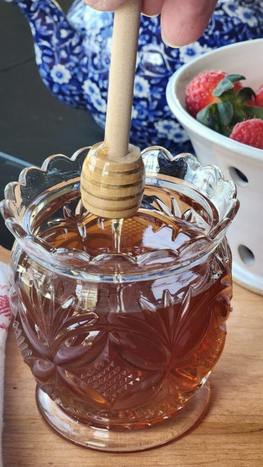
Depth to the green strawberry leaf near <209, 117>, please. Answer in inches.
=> 18 inches
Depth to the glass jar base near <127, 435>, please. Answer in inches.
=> 15 inches
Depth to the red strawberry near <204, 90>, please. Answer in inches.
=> 19 inches
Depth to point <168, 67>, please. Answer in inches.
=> 21 inches
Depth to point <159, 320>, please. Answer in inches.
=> 14 inches
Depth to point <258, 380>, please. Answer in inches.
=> 16 inches
